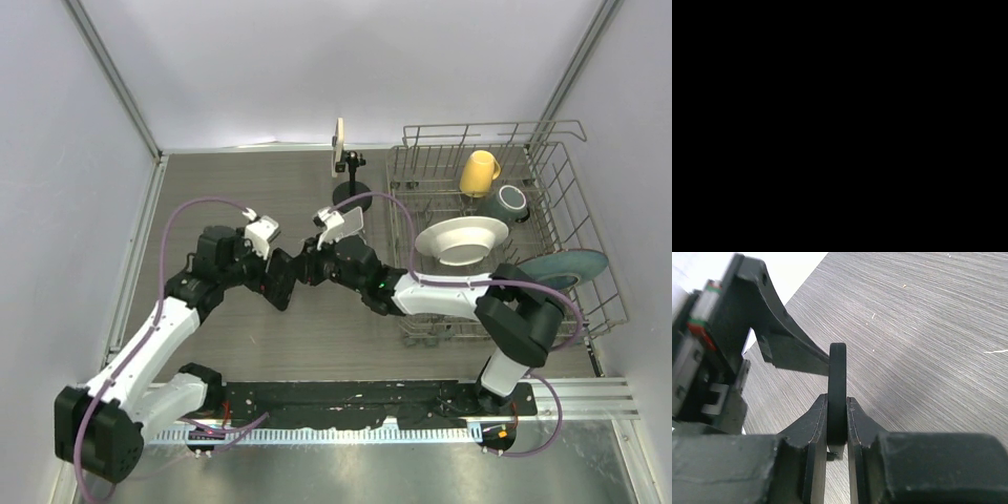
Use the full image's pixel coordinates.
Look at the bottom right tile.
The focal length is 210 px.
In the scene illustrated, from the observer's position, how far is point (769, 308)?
136 millimetres

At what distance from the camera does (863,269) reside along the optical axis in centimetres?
40.3

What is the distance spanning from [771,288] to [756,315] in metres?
0.02

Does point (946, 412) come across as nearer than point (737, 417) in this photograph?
No

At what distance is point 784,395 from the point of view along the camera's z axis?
1.287 feet

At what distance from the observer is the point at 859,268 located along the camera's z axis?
41.0 centimetres

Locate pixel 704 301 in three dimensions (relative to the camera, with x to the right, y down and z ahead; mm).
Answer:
(-70, -39, 105)

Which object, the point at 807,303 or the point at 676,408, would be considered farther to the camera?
the point at 807,303

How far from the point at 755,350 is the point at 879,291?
0.32m

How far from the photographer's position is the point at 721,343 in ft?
0.39

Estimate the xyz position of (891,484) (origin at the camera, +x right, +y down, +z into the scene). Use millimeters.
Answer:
(8, 17, 32)

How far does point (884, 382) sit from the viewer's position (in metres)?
0.30

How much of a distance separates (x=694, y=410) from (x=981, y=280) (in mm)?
353

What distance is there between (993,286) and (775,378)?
1.271 ft

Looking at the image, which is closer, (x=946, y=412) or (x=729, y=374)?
(x=729, y=374)

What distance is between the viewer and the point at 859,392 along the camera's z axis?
311mm

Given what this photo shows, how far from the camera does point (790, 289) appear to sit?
1.732 feet
